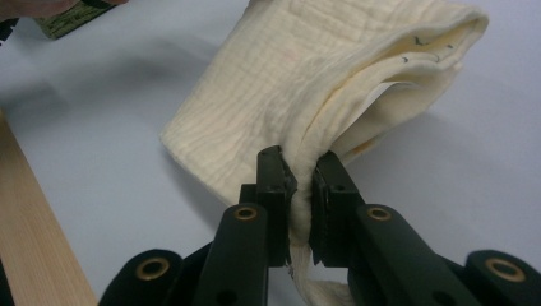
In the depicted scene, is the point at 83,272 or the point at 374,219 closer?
the point at 374,219

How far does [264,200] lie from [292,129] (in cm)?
3.5

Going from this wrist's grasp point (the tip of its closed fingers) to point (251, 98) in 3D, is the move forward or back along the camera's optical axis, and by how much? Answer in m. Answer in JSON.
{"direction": "forward", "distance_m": 0.053}

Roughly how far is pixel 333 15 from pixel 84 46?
0.950ft

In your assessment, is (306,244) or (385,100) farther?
(385,100)

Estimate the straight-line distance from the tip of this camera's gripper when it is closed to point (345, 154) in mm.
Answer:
42

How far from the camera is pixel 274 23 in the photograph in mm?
168

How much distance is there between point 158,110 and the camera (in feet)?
0.753

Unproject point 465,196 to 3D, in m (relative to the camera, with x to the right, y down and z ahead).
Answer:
(0.106, 0.024, 0.149)

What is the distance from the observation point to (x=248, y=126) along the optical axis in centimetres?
15.9

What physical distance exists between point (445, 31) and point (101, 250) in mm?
217

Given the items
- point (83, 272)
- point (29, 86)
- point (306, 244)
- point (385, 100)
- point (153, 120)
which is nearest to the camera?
point (306, 244)

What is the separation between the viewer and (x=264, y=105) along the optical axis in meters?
0.157

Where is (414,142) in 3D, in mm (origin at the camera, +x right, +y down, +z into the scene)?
(90, -7, 172)

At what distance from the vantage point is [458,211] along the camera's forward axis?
0.146 meters

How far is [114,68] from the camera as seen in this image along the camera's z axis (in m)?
0.274

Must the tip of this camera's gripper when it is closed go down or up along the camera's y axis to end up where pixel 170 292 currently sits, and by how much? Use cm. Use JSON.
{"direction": "down", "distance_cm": 1.9}

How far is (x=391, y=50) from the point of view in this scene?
0.106 meters

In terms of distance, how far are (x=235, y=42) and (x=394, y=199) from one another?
5.41 inches

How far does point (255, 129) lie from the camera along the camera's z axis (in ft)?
0.486

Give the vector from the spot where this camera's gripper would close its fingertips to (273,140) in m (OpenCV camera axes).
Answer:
(-0.007, -0.012, 0.014)

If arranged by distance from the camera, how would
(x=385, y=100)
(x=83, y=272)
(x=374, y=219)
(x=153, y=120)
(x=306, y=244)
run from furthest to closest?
(x=153, y=120)
(x=83, y=272)
(x=385, y=100)
(x=306, y=244)
(x=374, y=219)

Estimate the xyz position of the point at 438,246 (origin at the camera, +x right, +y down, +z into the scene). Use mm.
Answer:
(85, 48, 139)

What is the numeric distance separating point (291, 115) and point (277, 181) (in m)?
0.039

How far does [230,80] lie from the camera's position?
176 mm

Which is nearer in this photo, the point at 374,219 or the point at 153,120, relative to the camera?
the point at 374,219
